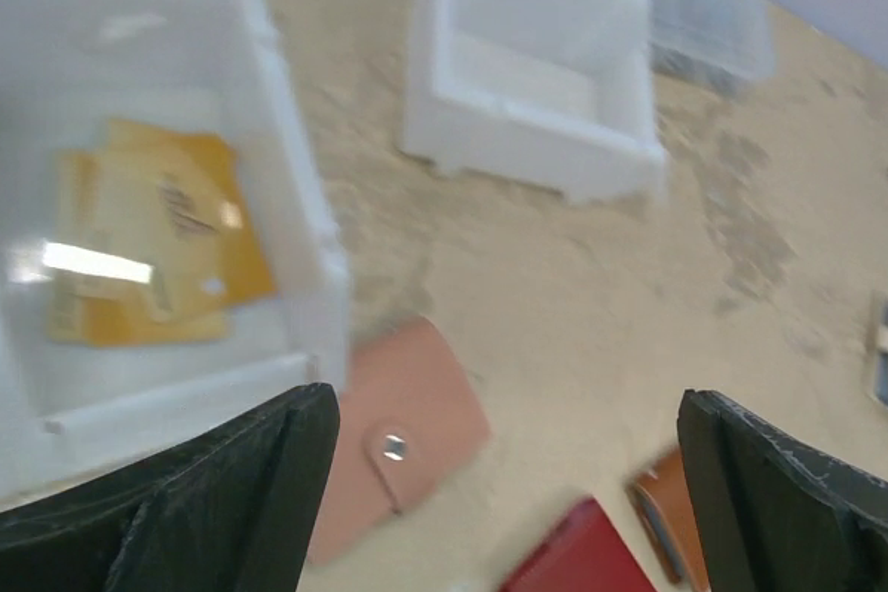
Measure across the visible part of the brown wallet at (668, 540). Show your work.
Actual size ≈ 7.2 cm
Opposite edges: (652, 464), (678, 582)
Size in the image = √((678 - 652)² + (582 - 464)²) = 121 px
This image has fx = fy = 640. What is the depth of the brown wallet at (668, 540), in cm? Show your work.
Distance from the camera = focal length × actual size / size in the image = 640 × 7.2 / 121 = 38.1 cm
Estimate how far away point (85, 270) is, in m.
0.27
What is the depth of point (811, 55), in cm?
63.5
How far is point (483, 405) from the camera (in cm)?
35.7
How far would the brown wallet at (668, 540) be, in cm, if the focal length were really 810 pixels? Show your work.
Distance from the camera = focal length × actual size / size in the image = 810 × 7.2 / 121 = 48.2 cm
